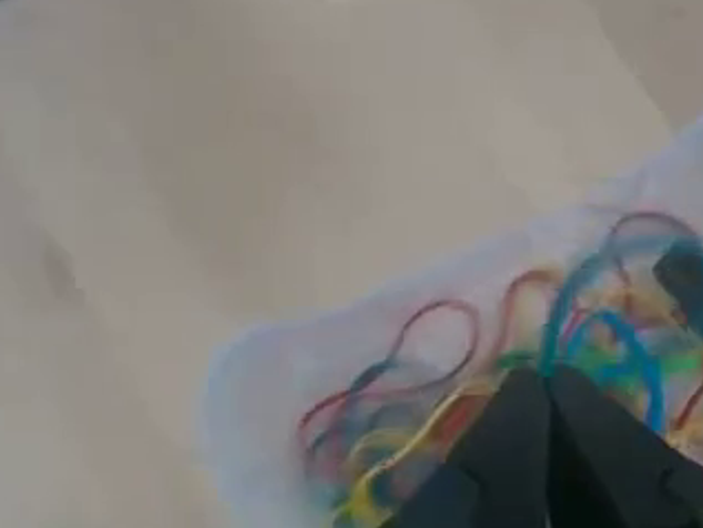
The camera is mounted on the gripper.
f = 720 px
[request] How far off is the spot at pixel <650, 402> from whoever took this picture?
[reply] 26.0 cm.
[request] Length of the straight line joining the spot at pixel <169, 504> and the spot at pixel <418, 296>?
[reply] 11.9 cm.
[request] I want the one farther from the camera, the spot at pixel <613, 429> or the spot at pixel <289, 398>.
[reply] The spot at pixel <289, 398>.
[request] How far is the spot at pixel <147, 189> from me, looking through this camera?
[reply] 29.6 cm.
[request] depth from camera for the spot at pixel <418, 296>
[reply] 27.9 cm.
